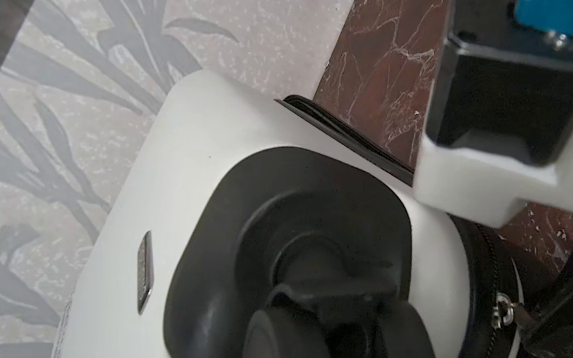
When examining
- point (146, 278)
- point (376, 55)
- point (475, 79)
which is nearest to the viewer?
point (475, 79)

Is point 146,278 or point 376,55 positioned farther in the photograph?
point 376,55

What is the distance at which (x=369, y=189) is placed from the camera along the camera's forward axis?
150mm

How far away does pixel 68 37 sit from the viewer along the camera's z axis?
555 millimetres

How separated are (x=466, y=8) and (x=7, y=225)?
0.602 meters

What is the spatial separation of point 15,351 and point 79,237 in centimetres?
14.6

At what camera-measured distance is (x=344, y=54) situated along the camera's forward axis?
613mm

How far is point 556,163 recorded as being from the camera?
0.270 ft

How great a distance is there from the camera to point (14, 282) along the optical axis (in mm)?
569

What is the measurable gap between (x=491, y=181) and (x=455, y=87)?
0.024 metres

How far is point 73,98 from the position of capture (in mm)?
566

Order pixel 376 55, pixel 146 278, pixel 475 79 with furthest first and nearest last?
pixel 376 55, pixel 146 278, pixel 475 79

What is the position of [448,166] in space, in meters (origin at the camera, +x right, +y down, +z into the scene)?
(0.038, -0.003, 0.090)

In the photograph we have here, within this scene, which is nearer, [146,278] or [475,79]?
[475,79]

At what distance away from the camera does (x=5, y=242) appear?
0.560m

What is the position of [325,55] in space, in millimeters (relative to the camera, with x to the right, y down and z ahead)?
(67, -184, 661)

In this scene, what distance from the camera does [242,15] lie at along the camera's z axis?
633 millimetres

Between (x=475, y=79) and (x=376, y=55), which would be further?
(x=376, y=55)

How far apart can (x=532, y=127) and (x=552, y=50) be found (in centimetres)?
1.4

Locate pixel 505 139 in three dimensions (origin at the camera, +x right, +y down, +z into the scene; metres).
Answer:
(0.047, -0.008, 0.082)

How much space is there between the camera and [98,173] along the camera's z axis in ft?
1.932

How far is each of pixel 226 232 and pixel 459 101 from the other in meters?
0.090

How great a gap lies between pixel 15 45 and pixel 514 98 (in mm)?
588
